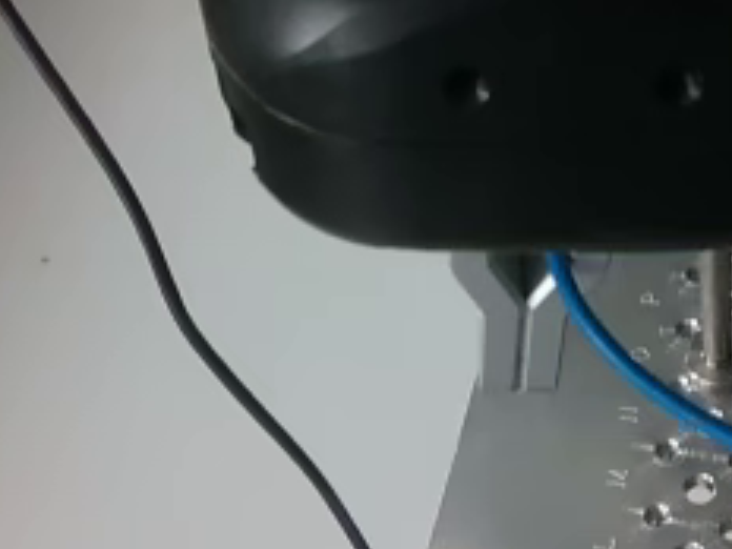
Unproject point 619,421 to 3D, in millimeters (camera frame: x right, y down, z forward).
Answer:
(75, 43, 276)

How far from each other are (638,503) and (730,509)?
25mm

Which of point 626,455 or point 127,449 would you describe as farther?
point 127,449

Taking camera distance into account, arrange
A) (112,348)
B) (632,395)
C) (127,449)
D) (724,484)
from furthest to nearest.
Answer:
(112,348)
(127,449)
(632,395)
(724,484)

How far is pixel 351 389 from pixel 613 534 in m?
0.85

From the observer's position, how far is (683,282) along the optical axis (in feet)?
0.96

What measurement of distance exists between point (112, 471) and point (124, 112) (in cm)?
60.0

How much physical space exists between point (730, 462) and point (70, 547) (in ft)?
3.09

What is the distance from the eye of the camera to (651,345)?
0.936 ft

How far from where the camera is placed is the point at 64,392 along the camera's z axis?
3.893 feet

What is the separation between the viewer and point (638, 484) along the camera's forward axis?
0.865 feet

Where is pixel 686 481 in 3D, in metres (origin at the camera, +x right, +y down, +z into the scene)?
(0.090, 0.058, 0.260)

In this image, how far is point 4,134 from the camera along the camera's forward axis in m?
1.49

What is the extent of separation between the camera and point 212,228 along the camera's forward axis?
129.9 centimetres

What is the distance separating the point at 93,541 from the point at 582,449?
0.90 meters

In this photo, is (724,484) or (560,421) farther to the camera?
(560,421)

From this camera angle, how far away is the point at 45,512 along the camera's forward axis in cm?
110.0

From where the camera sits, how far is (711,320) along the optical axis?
248 millimetres

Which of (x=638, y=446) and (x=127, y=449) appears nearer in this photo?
(x=638, y=446)

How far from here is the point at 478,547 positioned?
0.27 meters

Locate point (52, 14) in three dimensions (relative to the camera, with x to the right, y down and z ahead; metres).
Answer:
(-0.517, -0.430, 1.673)

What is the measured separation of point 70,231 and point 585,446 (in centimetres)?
116.1

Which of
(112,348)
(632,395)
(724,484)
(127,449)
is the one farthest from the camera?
(112,348)
